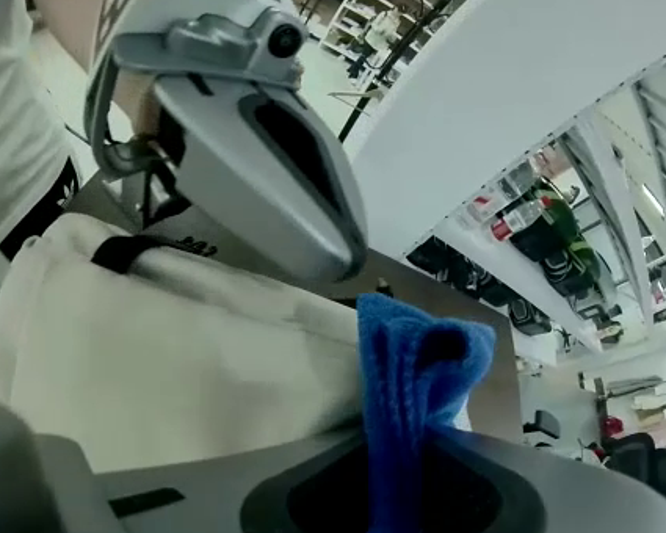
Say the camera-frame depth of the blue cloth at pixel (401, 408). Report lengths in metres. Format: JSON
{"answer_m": 0.077}
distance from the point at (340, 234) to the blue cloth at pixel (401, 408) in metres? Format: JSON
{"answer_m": 0.072}
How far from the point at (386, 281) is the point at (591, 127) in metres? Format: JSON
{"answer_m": 0.513}
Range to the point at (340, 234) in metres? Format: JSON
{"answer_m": 0.092}
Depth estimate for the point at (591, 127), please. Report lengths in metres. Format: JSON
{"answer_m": 0.259}
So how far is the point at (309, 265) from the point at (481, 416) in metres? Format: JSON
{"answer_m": 0.418}
